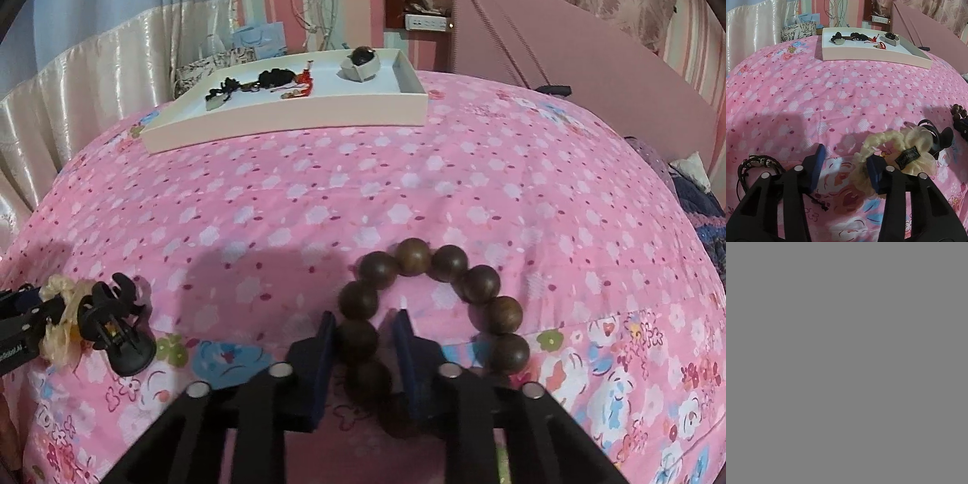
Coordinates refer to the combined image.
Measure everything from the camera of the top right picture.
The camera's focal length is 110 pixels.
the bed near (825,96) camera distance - 16.7 cm.
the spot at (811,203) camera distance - 8.9 cm.
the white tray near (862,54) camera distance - 22.9 cm.
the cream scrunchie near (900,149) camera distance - 10.6 cm.
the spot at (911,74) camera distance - 23.2 cm.
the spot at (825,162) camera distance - 11.5 cm.
